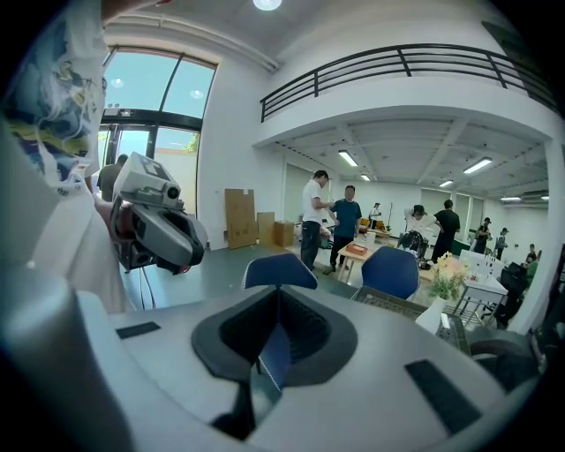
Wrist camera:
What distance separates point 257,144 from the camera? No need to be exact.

The camera is 2.9m from point 257,144.

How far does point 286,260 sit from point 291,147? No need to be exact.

It comes to 3.9m.

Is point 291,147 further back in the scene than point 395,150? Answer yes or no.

yes

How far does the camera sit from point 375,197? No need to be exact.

Maybe 5.4m.

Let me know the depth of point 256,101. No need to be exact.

Somewhere near 2.7m.

